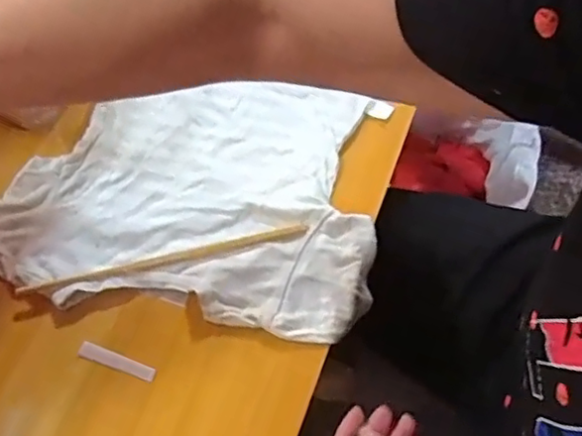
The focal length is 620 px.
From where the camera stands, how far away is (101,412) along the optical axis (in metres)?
0.445

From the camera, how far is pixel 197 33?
30.3 cm

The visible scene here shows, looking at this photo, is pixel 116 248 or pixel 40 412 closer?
pixel 40 412

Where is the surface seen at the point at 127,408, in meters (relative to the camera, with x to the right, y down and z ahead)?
(-0.118, 0.138, 0.446)

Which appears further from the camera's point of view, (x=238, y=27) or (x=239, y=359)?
(x=239, y=359)

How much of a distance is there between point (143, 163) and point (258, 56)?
0.801 ft

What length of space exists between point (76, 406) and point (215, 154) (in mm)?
232

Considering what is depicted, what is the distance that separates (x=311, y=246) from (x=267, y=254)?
37mm

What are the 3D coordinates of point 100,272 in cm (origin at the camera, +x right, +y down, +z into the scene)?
(-14.7, 4.2, 47.8)

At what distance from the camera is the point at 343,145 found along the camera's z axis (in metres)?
0.547

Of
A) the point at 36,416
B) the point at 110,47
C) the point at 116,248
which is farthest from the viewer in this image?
the point at 116,248

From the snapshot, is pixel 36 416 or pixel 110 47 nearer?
pixel 110 47

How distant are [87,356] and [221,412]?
108 mm

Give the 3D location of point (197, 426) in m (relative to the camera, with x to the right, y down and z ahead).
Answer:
(-0.067, 0.151, 0.446)

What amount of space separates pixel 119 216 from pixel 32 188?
0.256 ft

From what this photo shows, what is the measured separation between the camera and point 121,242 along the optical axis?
498 mm

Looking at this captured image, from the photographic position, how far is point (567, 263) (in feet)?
0.875

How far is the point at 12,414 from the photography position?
1.446 feet

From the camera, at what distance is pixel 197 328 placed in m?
0.466

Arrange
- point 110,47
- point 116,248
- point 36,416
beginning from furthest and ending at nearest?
1. point 116,248
2. point 36,416
3. point 110,47

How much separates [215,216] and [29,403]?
19.5 cm

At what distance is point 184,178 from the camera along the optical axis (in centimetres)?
53.0

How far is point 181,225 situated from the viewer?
1.658 ft
